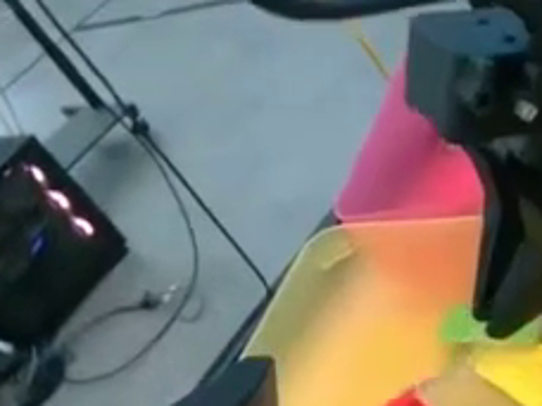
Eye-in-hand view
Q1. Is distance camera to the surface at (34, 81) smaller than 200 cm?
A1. no

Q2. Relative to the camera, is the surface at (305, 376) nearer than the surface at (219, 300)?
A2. yes

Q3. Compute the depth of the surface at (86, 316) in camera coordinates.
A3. 252 cm

